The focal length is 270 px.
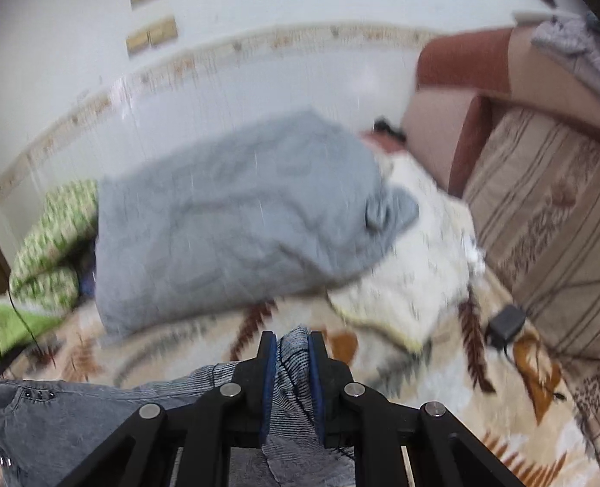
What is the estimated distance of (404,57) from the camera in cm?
68.5

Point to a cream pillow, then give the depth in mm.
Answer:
(426, 266), 353 mm

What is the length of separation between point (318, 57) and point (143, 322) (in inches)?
33.07

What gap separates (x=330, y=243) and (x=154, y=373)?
0.355m

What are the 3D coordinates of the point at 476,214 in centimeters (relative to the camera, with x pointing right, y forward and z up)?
(36.1, 45.1, 6.7)

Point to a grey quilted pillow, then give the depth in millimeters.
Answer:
(232, 227), 412 millimeters

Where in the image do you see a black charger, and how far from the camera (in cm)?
[505, 322], 27.9 cm

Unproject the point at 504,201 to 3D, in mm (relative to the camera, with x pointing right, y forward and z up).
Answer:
(387, 388, 90)

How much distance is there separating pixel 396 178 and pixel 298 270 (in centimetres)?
23.5

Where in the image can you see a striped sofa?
(550, 232)

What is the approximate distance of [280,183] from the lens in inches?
17.01

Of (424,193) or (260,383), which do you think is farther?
(424,193)

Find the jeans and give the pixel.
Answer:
(67,421)

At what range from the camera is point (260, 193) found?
0.430m

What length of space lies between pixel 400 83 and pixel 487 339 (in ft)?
2.665

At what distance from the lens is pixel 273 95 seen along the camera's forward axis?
70.7 cm

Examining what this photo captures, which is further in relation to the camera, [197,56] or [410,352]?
[197,56]

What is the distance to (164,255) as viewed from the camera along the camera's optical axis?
41.0cm

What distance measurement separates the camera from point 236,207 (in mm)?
428

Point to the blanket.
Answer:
(477,429)

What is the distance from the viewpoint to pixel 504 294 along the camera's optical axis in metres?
0.347

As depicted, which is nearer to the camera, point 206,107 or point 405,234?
point 405,234

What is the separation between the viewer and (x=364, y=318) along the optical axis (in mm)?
374
